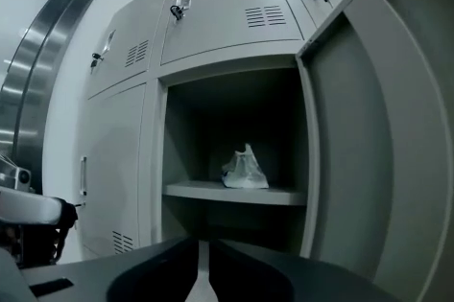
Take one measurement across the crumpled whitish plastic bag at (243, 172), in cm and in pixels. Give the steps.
Real size ≈ 8.1 cm
Opposite edges: (222, 183), (258, 165)
Apparent size = √((258 - 222)² + (183 - 165)²) = 40 px
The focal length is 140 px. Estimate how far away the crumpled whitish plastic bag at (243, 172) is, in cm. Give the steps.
Depth = focal length · real size / apparent size = 140 · 8.1 / 40 = 28.4 cm
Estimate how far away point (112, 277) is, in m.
0.042
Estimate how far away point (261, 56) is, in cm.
18.2
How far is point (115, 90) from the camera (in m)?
0.294
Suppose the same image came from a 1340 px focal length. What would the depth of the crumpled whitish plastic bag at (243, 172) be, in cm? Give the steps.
Depth = focal length · real size / apparent size = 1340 · 8.1 / 40 = 271.4 cm
